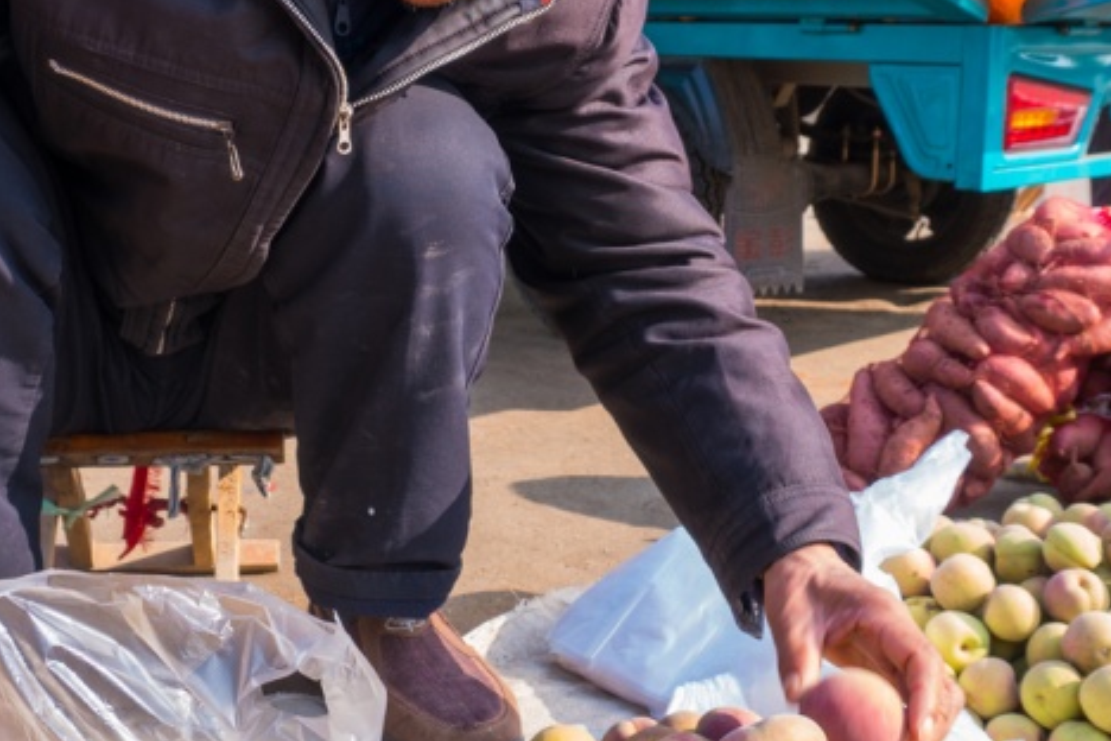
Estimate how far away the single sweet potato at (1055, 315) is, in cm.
252.9
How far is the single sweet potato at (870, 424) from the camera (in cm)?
263.1
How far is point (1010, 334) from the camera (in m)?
2.551
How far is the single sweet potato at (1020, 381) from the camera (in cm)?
252.9
